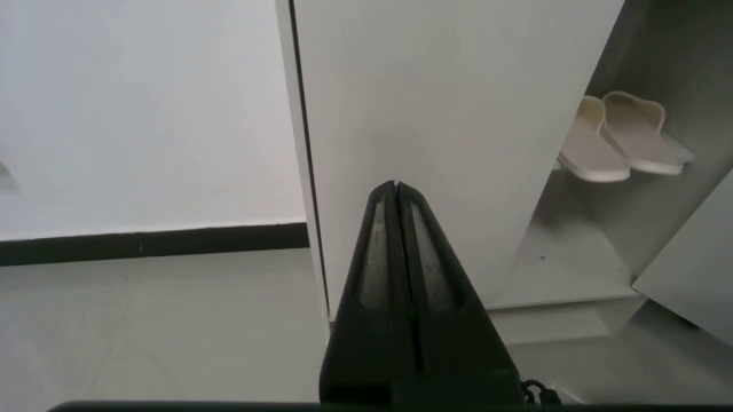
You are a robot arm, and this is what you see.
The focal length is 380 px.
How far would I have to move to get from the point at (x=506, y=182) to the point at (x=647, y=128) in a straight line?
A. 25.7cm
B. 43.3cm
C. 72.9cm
A. 25.7cm
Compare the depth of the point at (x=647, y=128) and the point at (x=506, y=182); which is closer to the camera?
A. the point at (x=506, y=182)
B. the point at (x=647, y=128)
A. the point at (x=506, y=182)
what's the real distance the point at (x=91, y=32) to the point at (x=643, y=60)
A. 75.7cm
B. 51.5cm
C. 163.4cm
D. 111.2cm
A. 75.7cm
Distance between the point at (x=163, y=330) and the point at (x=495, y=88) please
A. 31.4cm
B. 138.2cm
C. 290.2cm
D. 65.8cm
D. 65.8cm
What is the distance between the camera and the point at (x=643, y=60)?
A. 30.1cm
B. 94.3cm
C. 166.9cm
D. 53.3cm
D. 53.3cm
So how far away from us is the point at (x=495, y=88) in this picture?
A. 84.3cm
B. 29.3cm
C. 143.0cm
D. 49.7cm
B. 29.3cm
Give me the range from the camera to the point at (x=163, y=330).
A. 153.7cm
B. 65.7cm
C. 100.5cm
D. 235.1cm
B. 65.7cm
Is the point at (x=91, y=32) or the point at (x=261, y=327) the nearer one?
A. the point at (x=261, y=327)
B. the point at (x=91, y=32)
B. the point at (x=91, y=32)
